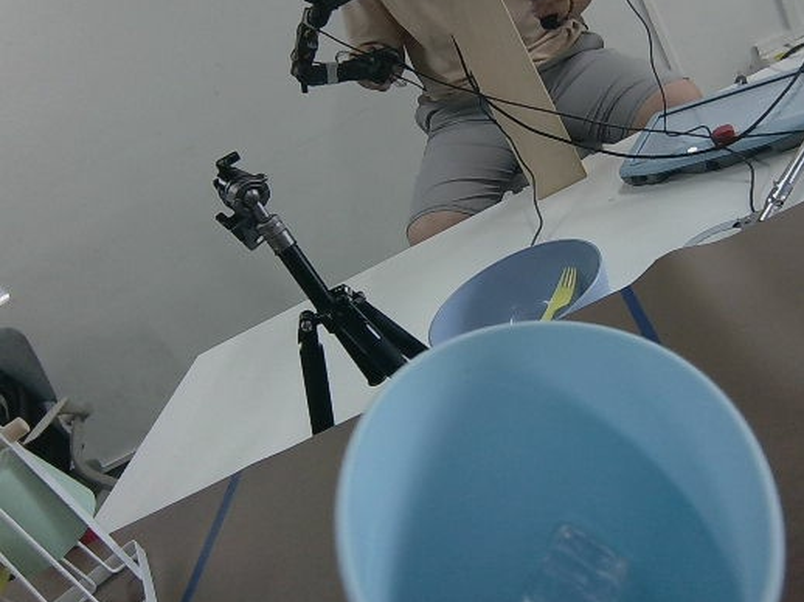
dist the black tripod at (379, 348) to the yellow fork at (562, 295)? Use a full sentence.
The distance of the black tripod at (379, 348) from the yellow fork at (562, 295) is about 0.209 m.
